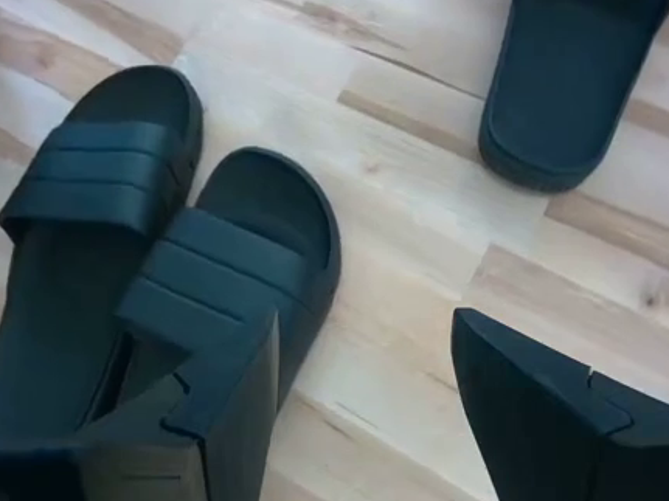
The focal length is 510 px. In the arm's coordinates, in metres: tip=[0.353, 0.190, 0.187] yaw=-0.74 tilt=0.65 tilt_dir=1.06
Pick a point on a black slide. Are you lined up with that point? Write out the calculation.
Black slide: at (589, 11)
Going straight down, the gripper lands at: (403, 364)
Error right in the picture ≈ 0.125 m
Error up in the picture ≈ 0.213 m
Picture right, in the arm's axes = (cos(yaw), sin(yaw)) = (cos(-0.74), sin(-0.74)) = (0.738, -0.674)
Picture up, in the arm's axes = (-sin(yaw), cos(yaw)) = (0.674, 0.738)
Move = error right × picture right + error up × picture up = 0.125 × (0.738, -0.674) + 0.213 × (0.674, 0.738) = (0.236, 0.073) m
Goal = tip + move = (0.353, 0.190) + (0.236, 0.073) = (0.589, 0.263) m
Distance to move = √(0.236² + 0.073²) = 0.247 m
Lined up (within 0.02 m)? 0.247 ≥ 0.02, so no
